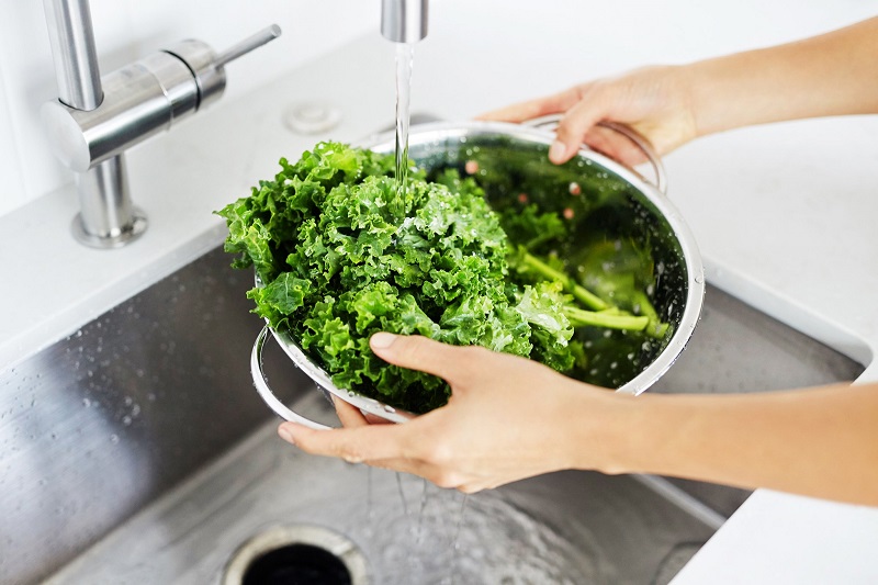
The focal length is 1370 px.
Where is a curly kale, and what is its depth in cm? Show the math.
Location: (398, 271)
Edge pixels: (217, 212), (642, 327)
Apparent size = √((642 − 217)² + (327 − 212)²) = 440 px
True size ≈ 22.8 cm
Distance = focal length × true size / apparent size = 1370 × 22.8 / 440 = 71.0 cm
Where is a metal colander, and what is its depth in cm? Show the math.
Location: (609, 222)
Edge pixels: (260, 334), (685, 225)
Apparent size = √((685 − 260)² + (334 − 225)²) = 439 px
True size ≈ 25.8 cm
Distance = focal length × true size / apparent size = 1370 × 25.8 / 439 = 80.5 cm
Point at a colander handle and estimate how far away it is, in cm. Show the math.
Location: (623, 132)
Edge pixels: (528, 120), (664, 166)
Apparent size = √((664 − 528)² + (166 − 120)²) = 144 px
True size ≈ 8.8 cm
Distance = focal length × true size / apparent size = 1370 × 8.8 / 144 = 83.7 cm
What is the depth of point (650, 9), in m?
1.055
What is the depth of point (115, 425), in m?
0.833
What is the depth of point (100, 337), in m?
0.794
